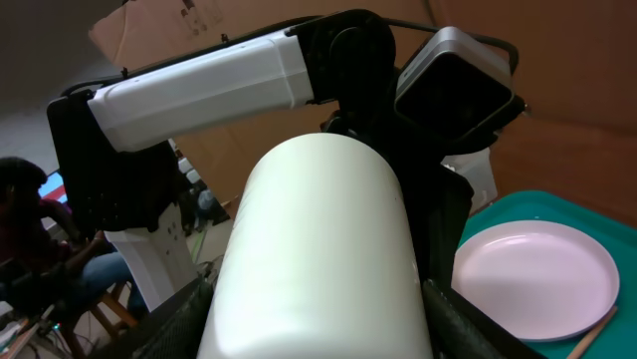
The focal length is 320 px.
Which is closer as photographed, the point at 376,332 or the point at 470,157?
the point at 376,332

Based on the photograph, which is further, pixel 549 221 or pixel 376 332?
pixel 549 221

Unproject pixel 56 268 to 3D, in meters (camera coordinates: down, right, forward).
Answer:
(0.532, -1.527, 1.882)

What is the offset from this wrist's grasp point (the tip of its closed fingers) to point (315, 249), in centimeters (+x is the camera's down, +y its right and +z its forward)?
(-1.7, 0.0, -1.5)

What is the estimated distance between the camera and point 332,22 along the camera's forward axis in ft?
0.701

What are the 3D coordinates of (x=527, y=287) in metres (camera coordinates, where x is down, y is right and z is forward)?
(0.139, 0.270, 0.408)

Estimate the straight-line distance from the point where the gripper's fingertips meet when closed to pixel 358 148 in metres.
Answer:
0.051

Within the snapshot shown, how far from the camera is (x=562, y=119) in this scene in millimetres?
652

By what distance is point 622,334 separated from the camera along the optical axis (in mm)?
325

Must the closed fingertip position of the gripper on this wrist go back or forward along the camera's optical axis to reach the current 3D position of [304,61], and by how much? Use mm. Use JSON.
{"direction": "forward", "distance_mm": 131}

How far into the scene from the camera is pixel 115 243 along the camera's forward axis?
314mm

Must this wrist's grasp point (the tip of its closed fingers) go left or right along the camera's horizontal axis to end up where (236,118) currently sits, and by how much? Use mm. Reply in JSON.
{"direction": "left", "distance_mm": 63}

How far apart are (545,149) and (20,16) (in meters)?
4.482

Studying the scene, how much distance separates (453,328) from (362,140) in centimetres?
12.4

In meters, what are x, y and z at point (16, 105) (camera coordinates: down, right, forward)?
(-0.751, -3.079, 3.293)

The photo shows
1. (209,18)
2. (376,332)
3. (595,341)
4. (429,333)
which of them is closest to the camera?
(376,332)

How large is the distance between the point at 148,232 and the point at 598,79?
2.335 feet

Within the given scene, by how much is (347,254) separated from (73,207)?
1.020 ft

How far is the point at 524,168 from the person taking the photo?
1.999ft

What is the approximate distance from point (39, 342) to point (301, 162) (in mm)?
2559

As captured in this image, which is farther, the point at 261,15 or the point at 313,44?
the point at 261,15

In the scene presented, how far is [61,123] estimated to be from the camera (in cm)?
25.5

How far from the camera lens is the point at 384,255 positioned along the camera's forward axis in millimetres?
84

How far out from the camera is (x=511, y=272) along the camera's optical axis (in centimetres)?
43.5

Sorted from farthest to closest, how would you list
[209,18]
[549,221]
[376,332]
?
[209,18] → [549,221] → [376,332]

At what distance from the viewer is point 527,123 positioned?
72.7 centimetres

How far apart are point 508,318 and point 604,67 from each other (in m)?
0.441
